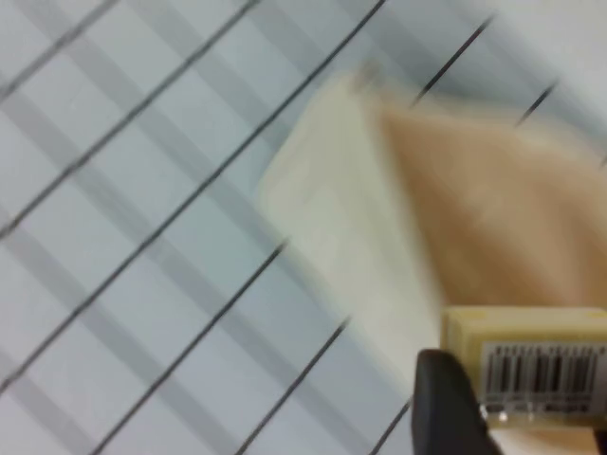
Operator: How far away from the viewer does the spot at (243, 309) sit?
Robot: 29.5 cm
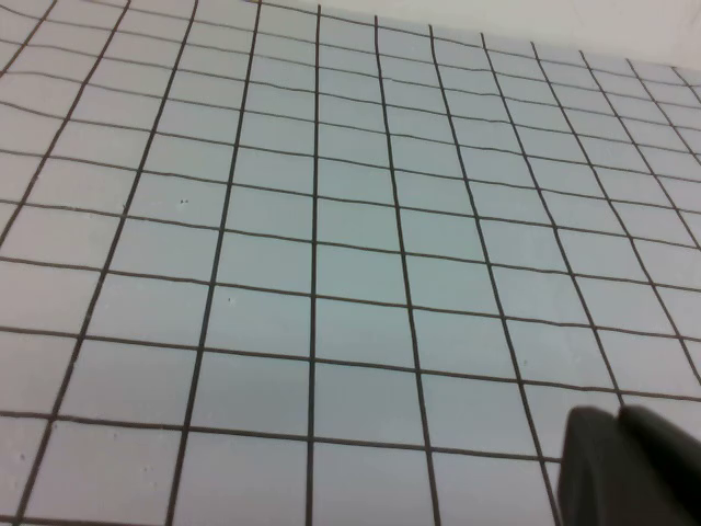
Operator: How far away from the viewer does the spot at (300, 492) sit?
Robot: 27.3 cm
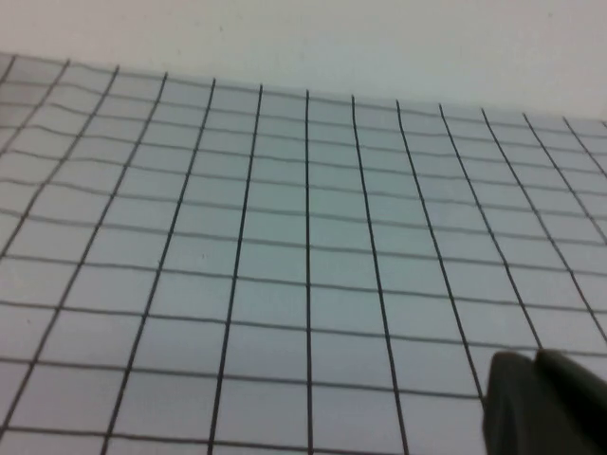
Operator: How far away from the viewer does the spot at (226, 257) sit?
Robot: 41.1 cm
